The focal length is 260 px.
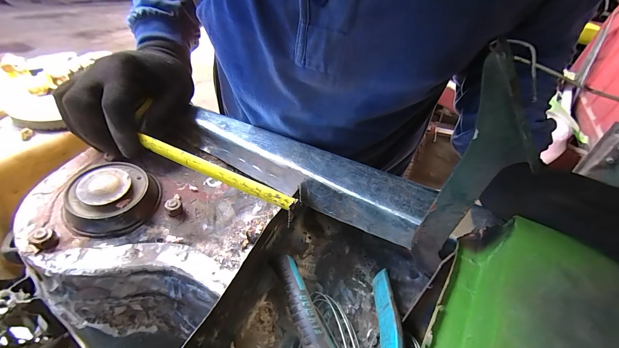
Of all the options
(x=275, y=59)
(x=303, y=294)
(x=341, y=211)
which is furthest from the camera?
(x=341, y=211)

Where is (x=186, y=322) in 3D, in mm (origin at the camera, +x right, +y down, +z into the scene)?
(-126, 152, 266)

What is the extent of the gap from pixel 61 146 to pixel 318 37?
0.32 metres

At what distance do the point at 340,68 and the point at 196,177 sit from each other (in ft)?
0.64

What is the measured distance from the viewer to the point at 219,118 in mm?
324

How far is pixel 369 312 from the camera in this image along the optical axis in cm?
27.2

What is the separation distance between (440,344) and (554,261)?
0.300 feet

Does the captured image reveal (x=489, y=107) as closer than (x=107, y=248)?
Yes

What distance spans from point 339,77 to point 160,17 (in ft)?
0.85

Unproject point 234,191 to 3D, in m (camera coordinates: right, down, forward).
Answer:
(-0.086, 0.019, 0.295)

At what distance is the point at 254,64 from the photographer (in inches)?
9.88

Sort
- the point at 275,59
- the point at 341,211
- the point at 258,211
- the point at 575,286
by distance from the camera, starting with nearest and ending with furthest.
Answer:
the point at 575,286 → the point at 275,59 → the point at 341,211 → the point at 258,211

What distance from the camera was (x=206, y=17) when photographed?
0.24 m

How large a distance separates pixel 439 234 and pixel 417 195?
0.173ft

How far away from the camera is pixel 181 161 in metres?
0.25

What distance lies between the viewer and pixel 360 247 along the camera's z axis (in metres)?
0.31

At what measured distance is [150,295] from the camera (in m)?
0.24

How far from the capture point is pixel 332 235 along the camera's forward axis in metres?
0.30

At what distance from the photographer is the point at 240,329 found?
0.21 m

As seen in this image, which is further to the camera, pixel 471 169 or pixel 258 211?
pixel 258 211

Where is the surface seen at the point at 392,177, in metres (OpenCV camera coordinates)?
(0.085, 0.004, 0.265)

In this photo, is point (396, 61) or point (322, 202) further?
point (322, 202)

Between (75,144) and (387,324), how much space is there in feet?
1.33
